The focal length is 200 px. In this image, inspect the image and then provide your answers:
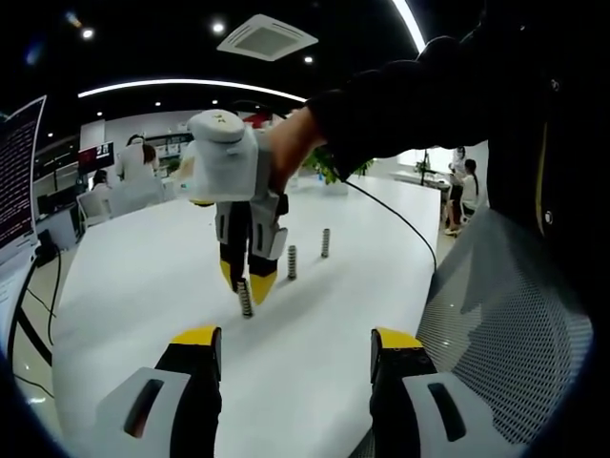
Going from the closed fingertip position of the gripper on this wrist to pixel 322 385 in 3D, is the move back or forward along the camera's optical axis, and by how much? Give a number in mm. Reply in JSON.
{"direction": "forward", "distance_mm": 45}

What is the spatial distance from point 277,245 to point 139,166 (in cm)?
254.2

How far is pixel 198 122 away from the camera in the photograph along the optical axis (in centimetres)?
11.0

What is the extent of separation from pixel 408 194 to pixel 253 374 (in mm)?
1322

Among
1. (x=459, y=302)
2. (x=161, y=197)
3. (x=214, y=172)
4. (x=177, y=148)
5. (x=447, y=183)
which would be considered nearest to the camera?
(x=214, y=172)

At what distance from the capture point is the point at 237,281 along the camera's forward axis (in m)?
0.23

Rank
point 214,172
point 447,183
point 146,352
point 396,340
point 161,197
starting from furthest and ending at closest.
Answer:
point 447,183 → point 161,197 → point 146,352 → point 214,172 → point 396,340

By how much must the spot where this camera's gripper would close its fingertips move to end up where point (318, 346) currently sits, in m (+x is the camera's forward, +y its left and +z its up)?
(0.092, -0.018, -0.068)

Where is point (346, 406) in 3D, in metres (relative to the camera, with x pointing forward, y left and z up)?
(0.134, -0.043, -0.158)

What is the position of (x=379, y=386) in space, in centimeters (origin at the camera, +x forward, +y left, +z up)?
(6.4, -3.4, -6.5)

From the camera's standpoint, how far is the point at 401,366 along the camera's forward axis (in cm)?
6.6

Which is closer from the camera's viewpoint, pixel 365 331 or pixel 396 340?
pixel 396 340

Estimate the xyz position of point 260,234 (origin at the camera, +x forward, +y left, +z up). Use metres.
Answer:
(0.197, 0.039, 0.002)

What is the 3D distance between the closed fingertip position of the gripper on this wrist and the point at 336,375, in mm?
106

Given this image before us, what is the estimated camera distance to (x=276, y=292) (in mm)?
302

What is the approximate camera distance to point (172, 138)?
418.1 cm

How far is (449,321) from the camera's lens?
7.76 inches

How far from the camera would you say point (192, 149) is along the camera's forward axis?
0.13 meters

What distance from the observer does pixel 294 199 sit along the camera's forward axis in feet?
2.91

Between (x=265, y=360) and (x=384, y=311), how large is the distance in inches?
6.87

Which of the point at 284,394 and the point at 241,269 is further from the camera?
the point at 241,269

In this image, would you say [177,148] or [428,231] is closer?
[428,231]

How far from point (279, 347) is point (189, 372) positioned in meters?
0.16

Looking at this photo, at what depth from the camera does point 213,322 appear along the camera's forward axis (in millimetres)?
233

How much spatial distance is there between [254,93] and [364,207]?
18.976ft

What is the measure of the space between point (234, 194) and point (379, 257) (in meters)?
0.34

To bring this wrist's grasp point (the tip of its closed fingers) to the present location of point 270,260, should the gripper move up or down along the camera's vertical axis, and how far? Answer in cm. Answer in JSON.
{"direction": "up", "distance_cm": 3.4}
